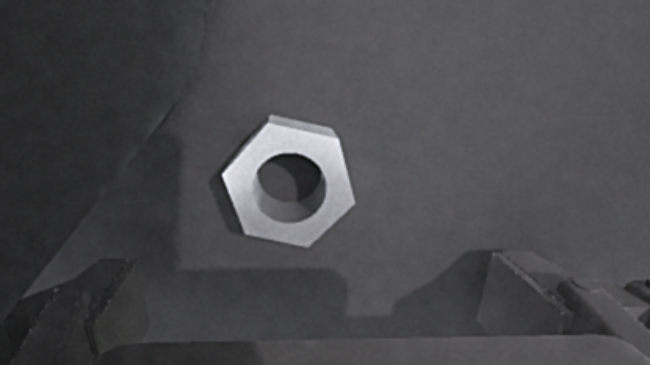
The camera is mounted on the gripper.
- What is the Euclidean distance from the gripper fingertips to the nut? Measure in centimeters.
- 2.2 centimeters
- Relative to the gripper, how far over to the left or right is the surface at (252, 307)? Measure in centimeters.
- 1.7 centimeters left
- Is the gripper currently to the right of the surface at (359, 207), so that it must move left? Answer yes or no.
- no
- you're the gripper. is the surface at (552, 243) less than 4 centimeters from your fingertips? Answer yes or no.
- no
- Report the surface at (252, 307)'s offset above or below the gripper's aim line in the end effector's frame. Measure in centimeters.
- 1.2 centimeters down
- Measured only along the gripper's pointing direction, how far away from the fingertips is the surface at (252, 307)? Measure in centimeters.
- 0.9 centimeters
